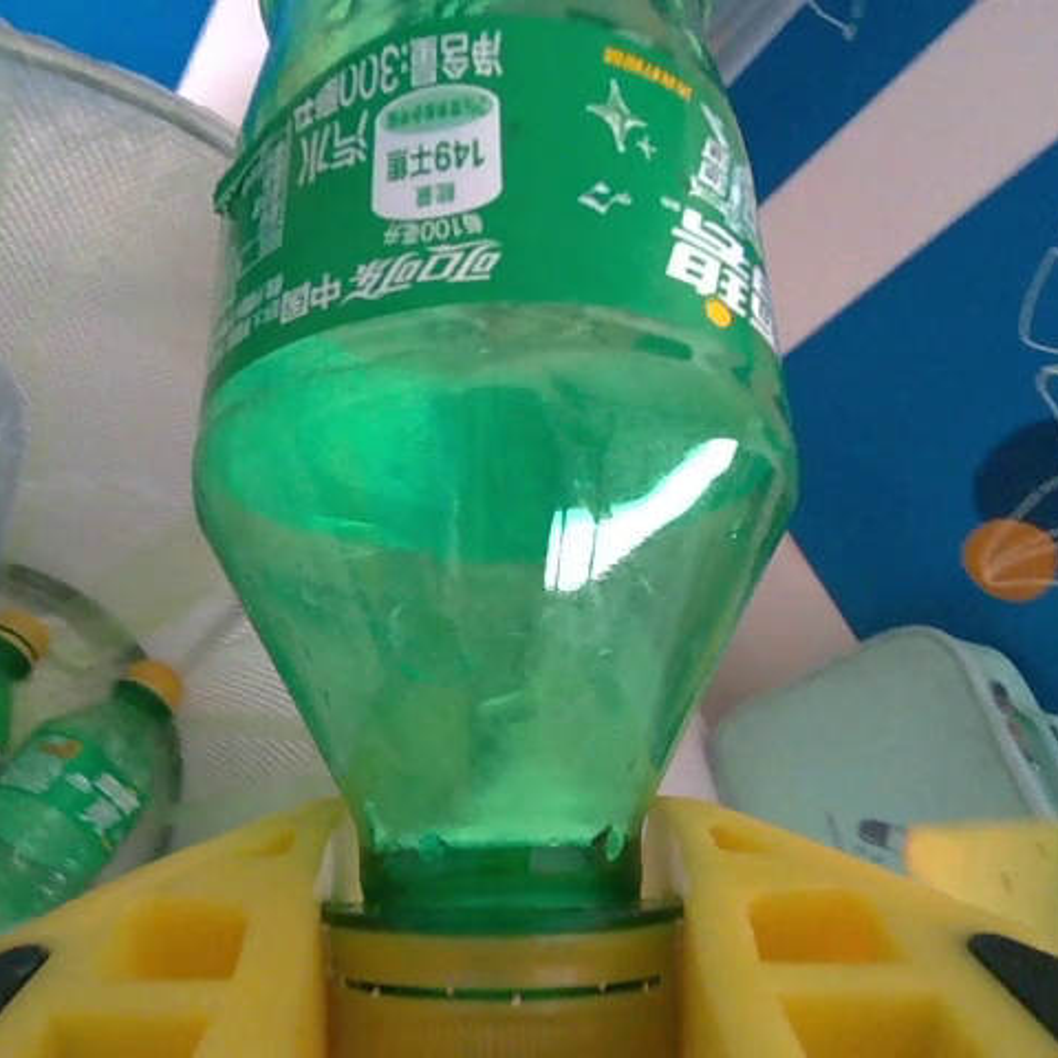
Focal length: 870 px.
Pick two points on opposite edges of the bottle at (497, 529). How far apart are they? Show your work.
True size ≈ 5.4 cm
Opposite edges: (203, 529), (785, 529)
Size in pixels = 785 - 203 = 582 px
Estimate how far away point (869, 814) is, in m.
0.595
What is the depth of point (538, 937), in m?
0.067
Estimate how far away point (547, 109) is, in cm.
7.6
